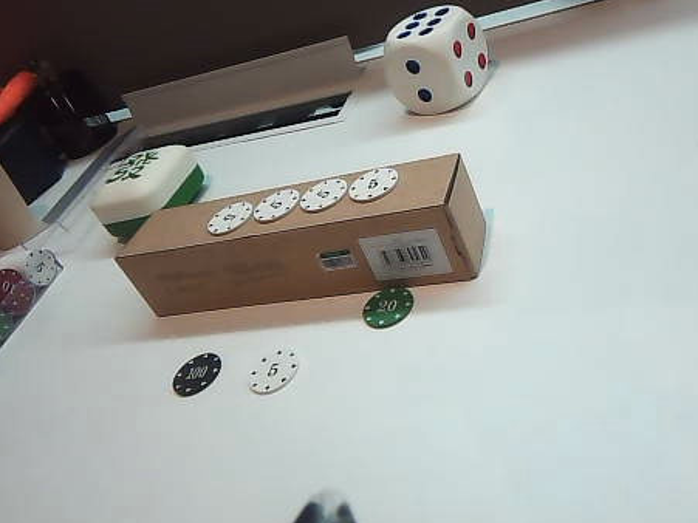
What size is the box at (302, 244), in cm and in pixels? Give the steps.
Real size ~ 30.0 cm
Endpoints: (127, 276), (483, 212)
Apparent size = sqrt((483 - 127)**2 + (276 - 212)**2) = 362 px
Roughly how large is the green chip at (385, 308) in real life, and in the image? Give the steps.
Real size ~ 3.8 cm
Endpoints: (365, 321), (411, 294)
Apparent size = sqrt((411 - 365)**2 + (321 - 294)**2) = 53 px
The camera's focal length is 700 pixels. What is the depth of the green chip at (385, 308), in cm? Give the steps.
Depth = focal length * real size / apparent size = 700 * 3.8 / 53 = 50.2 cm
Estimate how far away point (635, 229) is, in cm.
47.5
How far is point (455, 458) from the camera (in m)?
0.39
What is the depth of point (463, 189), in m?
0.50
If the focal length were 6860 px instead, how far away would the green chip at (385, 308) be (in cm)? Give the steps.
Depth = focal length * real size / apparent size = 6860 * 3.8 / 53 = 491.8 cm
